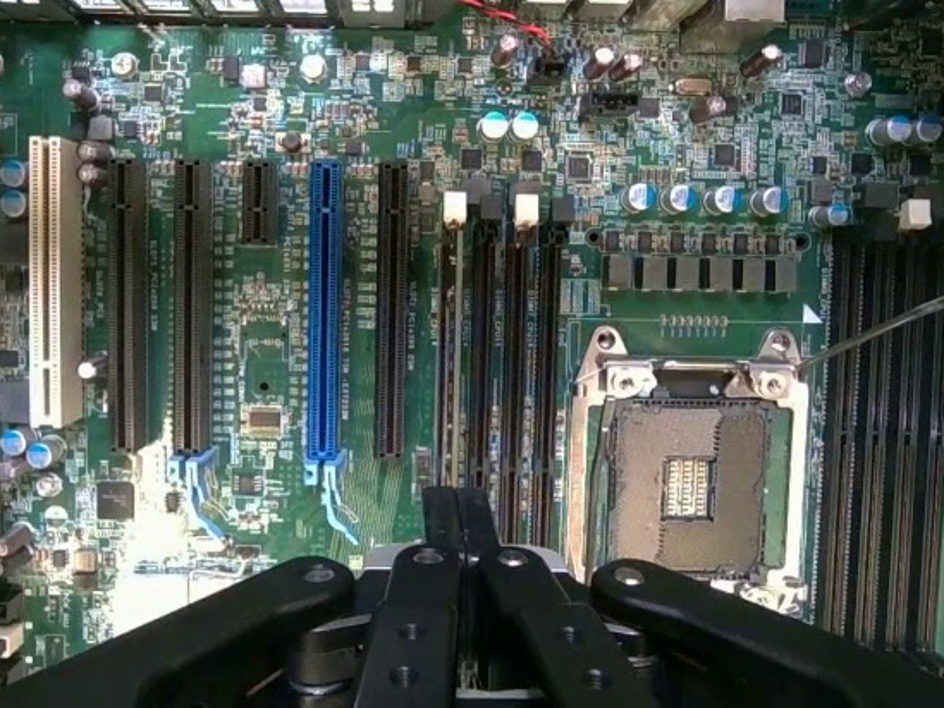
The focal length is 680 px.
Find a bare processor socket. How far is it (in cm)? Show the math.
Pixel: (688, 476)
Edges: (572, 462), (806, 468)
Size in pixels = sqrt((806 - 572)^2 + (468 - 462)^2) = 234 px
Actual size ≈ 7.6 cm
Depth = focal length * actual size / size in pixels = 680 * 7.6 / 234 = 22.1 cm
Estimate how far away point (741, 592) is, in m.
0.21
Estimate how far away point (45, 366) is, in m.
0.20
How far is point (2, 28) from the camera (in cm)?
20.6
